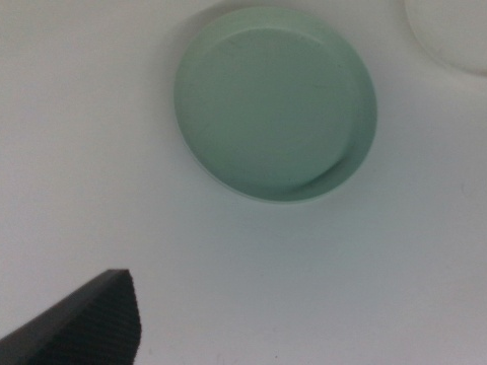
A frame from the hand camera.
<question>how far do I still have to push forward to be even with the mint green bowl at (x=277, y=115)
Options: 21.6 centimeters | 14.3 centimeters | 49.6 centimeters | 32.7 centimeters</question>
<answer>32.7 centimeters</answer>
<question>Work out how far left or right the mint green bowl at (x=277, y=115) is from the claw.
Options: right: 2.1 centimeters | left: 2.1 centimeters</question>
<answer>left: 2.1 centimeters</answer>
